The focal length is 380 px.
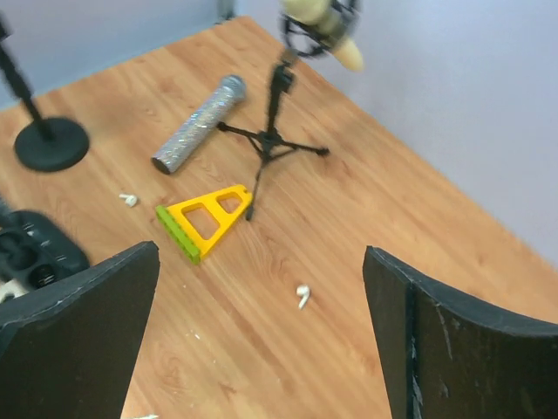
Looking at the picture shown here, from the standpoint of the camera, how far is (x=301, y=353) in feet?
1.578

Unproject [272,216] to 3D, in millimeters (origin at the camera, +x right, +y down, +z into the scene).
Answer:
(-10, 11, 581)

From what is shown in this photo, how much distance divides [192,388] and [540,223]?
0.557 m

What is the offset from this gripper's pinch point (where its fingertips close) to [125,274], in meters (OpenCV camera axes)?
(-0.041, 0.004, -0.031)

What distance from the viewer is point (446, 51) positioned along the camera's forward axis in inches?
21.52

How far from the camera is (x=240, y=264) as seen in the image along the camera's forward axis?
0.535 meters

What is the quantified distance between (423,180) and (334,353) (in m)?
0.343

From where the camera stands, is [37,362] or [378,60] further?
[378,60]

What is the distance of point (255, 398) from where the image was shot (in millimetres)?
448

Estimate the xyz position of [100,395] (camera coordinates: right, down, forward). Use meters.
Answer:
(-0.049, 0.051, 0.101)

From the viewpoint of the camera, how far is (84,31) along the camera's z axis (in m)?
0.693

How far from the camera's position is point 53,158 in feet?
1.876

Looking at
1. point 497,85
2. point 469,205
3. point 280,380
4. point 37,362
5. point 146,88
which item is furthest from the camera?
point 146,88

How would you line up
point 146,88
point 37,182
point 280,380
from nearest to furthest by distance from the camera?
point 280,380
point 37,182
point 146,88

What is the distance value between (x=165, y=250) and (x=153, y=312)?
0.089 metres

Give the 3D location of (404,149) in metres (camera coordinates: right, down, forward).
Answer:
(0.229, -0.110, 0.687)

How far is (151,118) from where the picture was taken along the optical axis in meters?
0.658

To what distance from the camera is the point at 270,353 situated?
0.477 m

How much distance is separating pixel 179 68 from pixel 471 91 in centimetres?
52.5

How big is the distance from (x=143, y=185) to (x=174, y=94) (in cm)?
20.8

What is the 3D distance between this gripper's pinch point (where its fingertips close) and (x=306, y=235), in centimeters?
42.6

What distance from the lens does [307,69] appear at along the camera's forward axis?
774 millimetres

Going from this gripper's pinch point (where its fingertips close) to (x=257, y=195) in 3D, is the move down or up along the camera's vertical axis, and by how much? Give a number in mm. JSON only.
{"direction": "up", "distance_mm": 40}

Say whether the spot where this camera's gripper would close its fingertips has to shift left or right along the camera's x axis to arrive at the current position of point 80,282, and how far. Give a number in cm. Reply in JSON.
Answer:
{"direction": "left", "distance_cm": 4.6}

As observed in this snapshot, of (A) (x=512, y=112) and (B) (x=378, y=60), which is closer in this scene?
(A) (x=512, y=112)

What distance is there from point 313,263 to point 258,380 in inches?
6.93

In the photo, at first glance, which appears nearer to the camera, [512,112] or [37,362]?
[37,362]
